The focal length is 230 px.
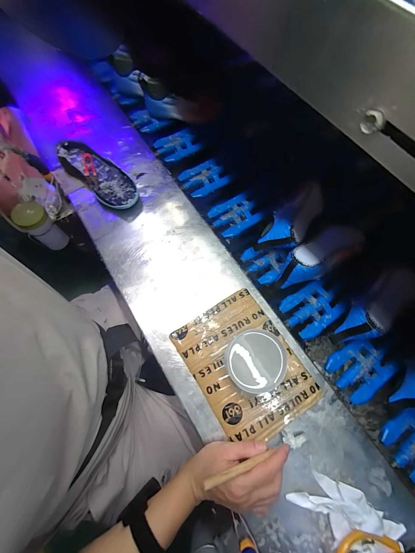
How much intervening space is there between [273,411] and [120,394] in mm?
268

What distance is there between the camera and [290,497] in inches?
14.31

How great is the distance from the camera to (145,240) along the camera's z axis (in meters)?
0.531

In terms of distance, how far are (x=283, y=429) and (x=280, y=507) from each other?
0.109 meters

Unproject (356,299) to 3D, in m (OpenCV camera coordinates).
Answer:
(0.324, 0.050, 0.508)

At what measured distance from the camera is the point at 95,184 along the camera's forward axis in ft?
1.811

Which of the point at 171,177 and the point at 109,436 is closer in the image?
the point at 109,436

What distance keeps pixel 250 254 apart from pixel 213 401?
32.1cm

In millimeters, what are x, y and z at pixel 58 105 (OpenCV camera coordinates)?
(-428, -490, 671)

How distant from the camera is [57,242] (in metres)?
0.709

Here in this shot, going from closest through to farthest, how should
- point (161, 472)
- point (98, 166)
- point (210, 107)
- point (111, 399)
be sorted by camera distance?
point (111, 399)
point (161, 472)
point (98, 166)
point (210, 107)

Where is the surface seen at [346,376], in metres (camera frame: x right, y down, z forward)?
(0.269, 0.194, 0.453)

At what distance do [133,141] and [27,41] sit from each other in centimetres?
57.3

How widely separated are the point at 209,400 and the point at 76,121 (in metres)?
0.817

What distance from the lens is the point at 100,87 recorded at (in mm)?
765

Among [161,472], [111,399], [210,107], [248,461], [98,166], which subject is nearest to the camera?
[248,461]

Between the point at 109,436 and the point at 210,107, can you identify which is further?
the point at 210,107

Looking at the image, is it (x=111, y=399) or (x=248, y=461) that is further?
(x=111, y=399)

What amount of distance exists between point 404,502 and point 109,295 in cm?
69.1

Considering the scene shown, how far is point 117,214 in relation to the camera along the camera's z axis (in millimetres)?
559

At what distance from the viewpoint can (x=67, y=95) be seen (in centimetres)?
70.7

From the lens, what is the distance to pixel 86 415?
317mm

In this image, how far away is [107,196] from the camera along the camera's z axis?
1.819ft
